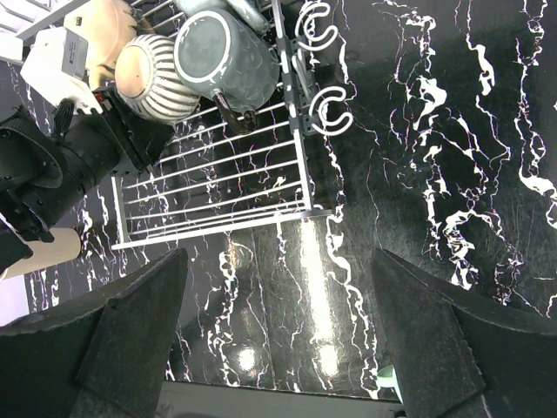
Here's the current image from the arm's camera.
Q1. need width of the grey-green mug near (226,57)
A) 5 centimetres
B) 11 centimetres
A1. B

